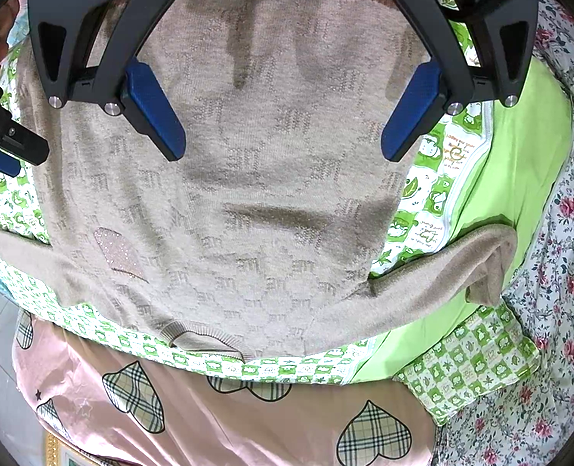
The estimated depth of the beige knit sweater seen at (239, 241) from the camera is 244 mm.
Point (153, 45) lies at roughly 117 mm from the camera.
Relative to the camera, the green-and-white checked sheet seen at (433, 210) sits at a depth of 214 mm.
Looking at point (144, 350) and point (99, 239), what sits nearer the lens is point (99, 239).
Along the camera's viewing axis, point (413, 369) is 465 mm out.
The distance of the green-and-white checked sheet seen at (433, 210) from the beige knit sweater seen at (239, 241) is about 206 mm.
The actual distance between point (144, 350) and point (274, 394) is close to 328 mm.
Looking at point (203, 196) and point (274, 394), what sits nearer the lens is point (203, 196).
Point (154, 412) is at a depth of 383 mm.
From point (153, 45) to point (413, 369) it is 730 mm.
